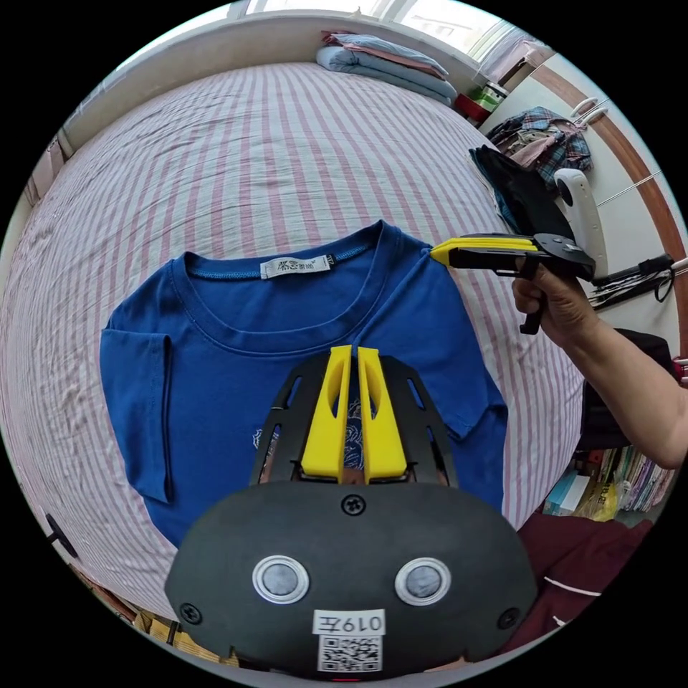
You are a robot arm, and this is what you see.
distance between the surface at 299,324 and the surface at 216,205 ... 386mm.
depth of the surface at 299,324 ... 388mm.
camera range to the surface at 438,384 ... 435mm.
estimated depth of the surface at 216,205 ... 363mm.
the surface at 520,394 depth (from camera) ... 527mm.
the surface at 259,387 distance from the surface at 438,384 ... 385mm.
